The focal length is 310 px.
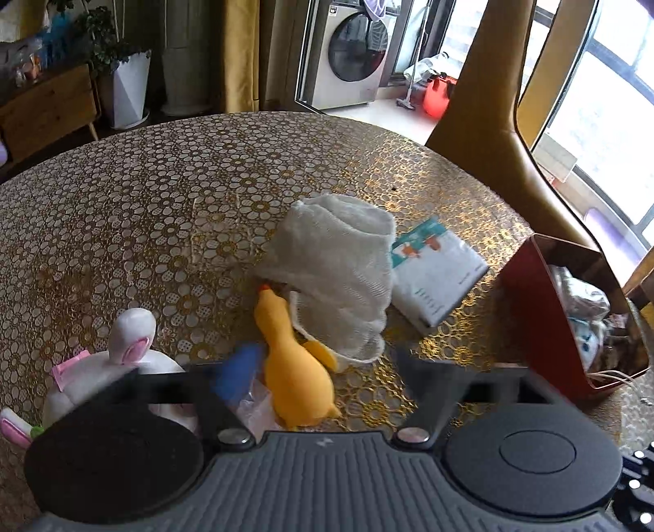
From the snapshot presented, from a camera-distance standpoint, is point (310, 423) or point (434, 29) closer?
point (310, 423)

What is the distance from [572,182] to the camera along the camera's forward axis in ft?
5.276

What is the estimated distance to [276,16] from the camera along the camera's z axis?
100.3cm

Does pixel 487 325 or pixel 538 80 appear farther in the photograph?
pixel 538 80

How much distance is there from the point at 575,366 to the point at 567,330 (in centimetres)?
3.3

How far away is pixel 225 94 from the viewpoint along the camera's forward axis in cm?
121.9

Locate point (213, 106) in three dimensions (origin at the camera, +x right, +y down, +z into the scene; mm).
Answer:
(-563, -849, 1334)

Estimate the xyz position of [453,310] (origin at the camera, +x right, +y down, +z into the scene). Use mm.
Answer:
(124, 37, 272)

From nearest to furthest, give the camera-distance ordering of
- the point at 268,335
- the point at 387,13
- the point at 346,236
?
the point at 268,335 < the point at 346,236 < the point at 387,13

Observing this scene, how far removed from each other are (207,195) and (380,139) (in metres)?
0.293

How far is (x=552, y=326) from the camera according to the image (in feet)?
0.728

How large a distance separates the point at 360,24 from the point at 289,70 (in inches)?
21.21

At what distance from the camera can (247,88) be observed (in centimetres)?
126.7

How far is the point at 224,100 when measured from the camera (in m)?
1.245

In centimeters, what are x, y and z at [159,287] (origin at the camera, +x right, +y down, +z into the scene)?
(-14.0, 1.3, 23.6)

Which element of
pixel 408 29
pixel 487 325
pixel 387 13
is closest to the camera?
pixel 487 325

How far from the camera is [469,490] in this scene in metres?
0.040

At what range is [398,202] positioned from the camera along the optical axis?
358 mm

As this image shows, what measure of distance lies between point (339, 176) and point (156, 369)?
1.007 ft

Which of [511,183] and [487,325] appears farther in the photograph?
[511,183]

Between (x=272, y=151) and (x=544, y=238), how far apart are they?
0.357 metres

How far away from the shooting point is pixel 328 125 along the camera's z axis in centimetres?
45.7

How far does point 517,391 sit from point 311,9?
59.96 inches
